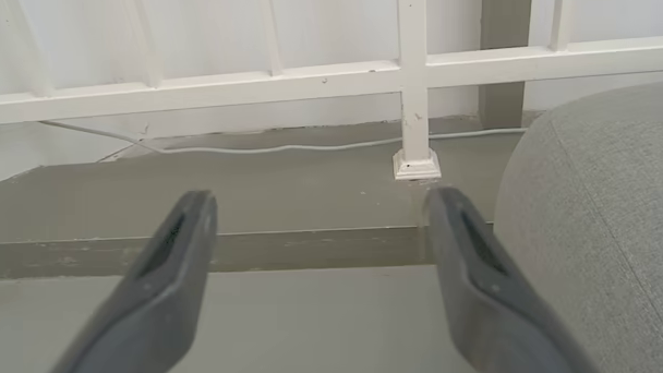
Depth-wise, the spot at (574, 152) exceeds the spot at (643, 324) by 129 mm.
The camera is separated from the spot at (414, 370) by 651 mm.
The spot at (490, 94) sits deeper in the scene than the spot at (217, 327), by 241 mm.
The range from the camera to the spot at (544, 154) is 457 mm.
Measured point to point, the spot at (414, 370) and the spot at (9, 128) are 855 mm apart.
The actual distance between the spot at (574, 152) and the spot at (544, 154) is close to 32 mm.
